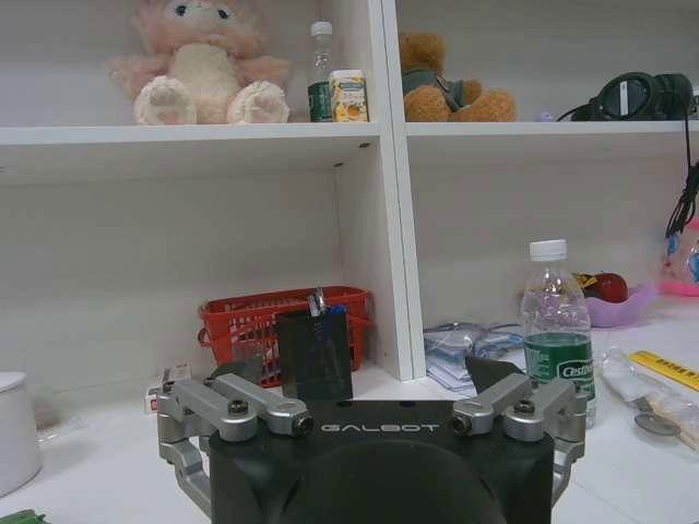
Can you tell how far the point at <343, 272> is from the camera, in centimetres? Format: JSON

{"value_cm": 79.4}

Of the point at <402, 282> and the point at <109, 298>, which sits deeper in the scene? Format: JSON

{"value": "point at <109, 298>"}

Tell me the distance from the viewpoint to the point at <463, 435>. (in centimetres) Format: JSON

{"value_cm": 12.1}

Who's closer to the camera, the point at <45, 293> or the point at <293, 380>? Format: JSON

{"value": "point at <293, 380>"}

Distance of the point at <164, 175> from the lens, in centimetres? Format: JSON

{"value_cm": 67.6}

